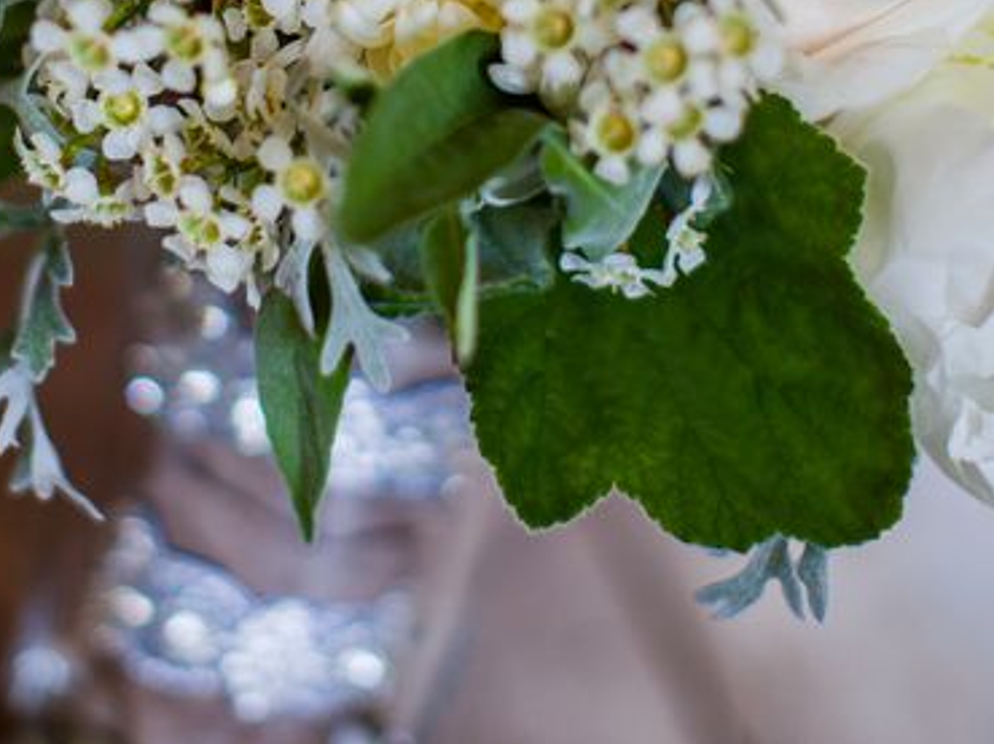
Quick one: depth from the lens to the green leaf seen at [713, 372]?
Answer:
57.9 cm.
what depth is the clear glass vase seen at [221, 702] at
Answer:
69.7 cm.
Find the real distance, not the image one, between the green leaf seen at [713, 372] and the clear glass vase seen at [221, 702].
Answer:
17.3 cm.
